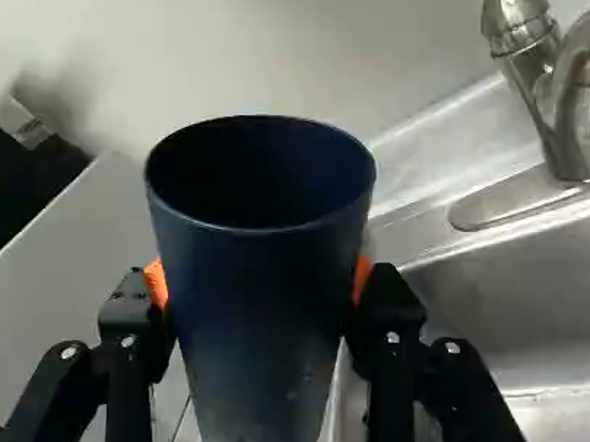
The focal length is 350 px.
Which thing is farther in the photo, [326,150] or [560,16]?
[560,16]

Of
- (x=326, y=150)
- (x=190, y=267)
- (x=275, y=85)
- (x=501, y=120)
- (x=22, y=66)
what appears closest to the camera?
(x=190, y=267)

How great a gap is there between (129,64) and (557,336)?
2.109ft

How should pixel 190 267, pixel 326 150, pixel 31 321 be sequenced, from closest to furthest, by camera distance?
pixel 190 267
pixel 326 150
pixel 31 321

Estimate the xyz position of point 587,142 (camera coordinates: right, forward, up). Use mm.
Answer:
(243, 311, 67)

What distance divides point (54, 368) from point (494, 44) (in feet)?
1.18

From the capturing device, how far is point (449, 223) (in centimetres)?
42.9

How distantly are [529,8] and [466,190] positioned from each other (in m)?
0.22

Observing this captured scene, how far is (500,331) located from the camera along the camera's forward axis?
1.484 ft

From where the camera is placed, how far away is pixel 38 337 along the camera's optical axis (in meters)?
0.35

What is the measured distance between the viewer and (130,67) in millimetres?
476

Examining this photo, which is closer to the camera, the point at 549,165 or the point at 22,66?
the point at 549,165

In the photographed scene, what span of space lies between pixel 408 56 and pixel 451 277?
26.0 centimetres

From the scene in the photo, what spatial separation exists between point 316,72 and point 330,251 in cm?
39.7

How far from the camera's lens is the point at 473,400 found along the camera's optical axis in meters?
0.11

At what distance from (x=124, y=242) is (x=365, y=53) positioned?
398 mm

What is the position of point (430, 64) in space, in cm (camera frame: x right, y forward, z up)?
(15.7, 41.2, 18.4)

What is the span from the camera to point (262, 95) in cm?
47.3

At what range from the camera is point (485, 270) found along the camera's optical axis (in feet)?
1.32

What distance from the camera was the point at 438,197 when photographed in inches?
18.45

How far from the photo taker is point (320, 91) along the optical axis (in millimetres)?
455

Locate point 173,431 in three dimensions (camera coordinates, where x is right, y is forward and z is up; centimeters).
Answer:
(-15.1, 44.0, -25.6)

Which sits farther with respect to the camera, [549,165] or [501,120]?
[501,120]
